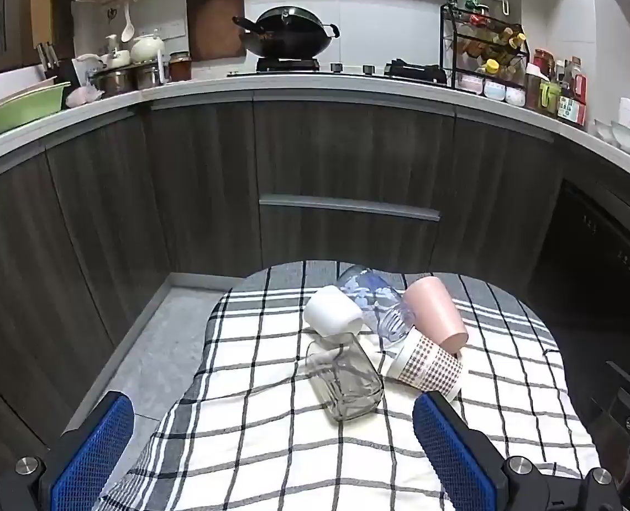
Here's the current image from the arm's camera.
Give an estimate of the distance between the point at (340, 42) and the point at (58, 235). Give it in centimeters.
132.6

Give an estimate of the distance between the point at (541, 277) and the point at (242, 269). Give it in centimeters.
110.9

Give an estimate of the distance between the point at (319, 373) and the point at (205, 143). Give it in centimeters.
87.7

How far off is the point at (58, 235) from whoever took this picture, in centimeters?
66.3

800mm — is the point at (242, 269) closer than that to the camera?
No.

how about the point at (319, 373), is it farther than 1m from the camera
No.

